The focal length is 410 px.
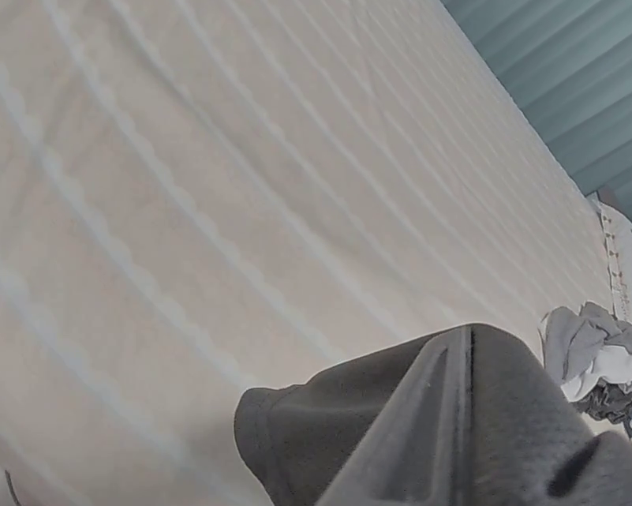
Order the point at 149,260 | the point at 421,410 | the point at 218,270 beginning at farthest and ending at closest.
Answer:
the point at 218,270
the point at 149,260
the point at 421,410

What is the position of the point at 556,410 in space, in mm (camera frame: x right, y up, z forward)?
(42, -32, 69)

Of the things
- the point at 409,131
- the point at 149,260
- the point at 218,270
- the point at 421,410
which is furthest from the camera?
the point at 409,131

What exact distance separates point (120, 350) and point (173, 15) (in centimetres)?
34.4

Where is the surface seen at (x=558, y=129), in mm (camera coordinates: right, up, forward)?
(1040, 507, 1516)

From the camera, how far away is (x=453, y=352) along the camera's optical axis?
0.09 m

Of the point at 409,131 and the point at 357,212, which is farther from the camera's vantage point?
the point at 409,131

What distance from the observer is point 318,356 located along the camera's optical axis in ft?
1.31

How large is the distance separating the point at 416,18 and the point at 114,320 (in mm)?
967

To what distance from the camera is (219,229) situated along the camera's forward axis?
386mm

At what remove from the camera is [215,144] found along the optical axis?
412 mm

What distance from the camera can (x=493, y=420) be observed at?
0.07 m

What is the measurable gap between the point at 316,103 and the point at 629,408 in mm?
838

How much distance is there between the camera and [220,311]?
1.180 ft

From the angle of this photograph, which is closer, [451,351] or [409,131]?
[451,351]

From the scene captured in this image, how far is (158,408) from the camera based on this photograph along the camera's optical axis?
301mm

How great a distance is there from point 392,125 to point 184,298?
43.6 cm

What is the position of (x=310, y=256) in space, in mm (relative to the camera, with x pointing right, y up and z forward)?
(-6, -3, 439)

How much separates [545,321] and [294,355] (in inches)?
20.52

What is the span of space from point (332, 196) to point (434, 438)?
432 mm

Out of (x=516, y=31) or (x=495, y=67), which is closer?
(x=516, y=31)

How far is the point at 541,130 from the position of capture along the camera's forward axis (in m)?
1.55

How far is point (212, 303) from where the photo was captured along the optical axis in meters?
0.36
